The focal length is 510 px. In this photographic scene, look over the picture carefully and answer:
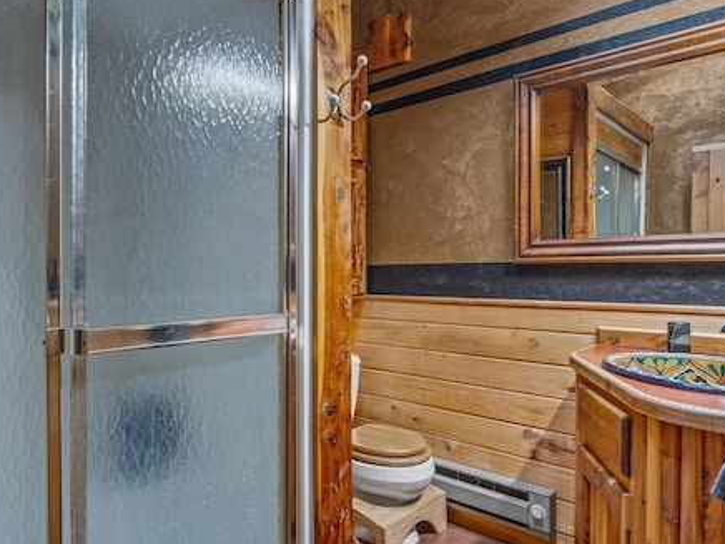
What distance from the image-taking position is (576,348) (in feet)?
6.99

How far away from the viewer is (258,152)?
119 centimetres

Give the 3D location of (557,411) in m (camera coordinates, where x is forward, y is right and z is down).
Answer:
(2.17, 0.76, 0.55)

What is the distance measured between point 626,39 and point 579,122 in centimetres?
32

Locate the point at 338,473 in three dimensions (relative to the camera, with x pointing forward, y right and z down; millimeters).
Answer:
(1352, -68, 526)

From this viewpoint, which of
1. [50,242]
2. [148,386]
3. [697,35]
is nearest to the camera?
[50,242]

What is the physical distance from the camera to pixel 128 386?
941 millimetres

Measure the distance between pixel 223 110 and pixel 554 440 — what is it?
1820mm

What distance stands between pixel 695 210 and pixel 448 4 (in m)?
1.38

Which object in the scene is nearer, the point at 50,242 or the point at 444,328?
the point at 50,242

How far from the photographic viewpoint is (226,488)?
3.69 ft

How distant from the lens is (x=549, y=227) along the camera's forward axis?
2197mm

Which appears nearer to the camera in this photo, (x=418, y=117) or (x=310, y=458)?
(x=310, y=458)

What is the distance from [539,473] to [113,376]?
6.06ft

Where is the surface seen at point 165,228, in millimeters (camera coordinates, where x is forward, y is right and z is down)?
(993, -400, -88)

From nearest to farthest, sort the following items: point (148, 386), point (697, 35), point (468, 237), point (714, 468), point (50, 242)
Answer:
point (50, 242)
point (148, 386)
point (714, 468)
point (697, 35)
point (468, 237)

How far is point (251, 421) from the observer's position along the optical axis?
1.19 metres

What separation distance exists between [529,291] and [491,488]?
86cm

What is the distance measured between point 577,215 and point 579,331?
0.46m

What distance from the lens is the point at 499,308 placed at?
2317 millimetres

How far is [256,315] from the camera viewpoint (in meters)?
1.18

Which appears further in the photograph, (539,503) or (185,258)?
(539,503)

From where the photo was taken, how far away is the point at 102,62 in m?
0.88
